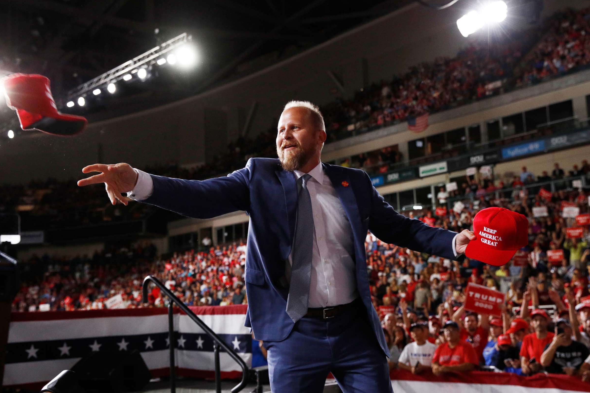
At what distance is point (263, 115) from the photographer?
2816 centimetres

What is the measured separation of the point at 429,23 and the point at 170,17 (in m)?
11.1

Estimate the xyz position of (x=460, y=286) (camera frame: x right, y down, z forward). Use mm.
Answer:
(2928, 1599, 9542)

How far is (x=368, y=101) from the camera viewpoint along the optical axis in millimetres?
23097

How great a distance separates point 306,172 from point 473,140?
57.2 feet

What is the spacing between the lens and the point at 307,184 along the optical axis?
2.29 metres

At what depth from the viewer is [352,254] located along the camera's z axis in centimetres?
221

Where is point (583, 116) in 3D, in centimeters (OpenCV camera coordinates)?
(863, -239, 1621)

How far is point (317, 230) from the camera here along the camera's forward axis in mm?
2175

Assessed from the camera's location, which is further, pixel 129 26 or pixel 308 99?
pixel 308 99

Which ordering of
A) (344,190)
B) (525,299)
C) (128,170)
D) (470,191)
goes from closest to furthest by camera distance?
(128,170)
(344,190)
(525,299)
(470,191)

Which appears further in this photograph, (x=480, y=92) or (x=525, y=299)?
(x=480, y=92)

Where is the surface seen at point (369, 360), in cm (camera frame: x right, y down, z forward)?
(28, 63, 206)

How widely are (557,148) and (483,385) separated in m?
12.6

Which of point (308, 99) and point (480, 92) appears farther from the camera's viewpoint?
point (308, 99)

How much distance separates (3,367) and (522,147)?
1505 cm

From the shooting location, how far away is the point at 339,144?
22.7m

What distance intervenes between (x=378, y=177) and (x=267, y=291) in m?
18.5

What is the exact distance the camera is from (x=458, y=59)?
20.3m

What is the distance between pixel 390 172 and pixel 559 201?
8612 mm

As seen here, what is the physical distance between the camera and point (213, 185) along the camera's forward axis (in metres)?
2.08

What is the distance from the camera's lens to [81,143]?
130 inches

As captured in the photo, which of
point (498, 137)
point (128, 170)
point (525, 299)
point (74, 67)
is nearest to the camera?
point (128, 170)
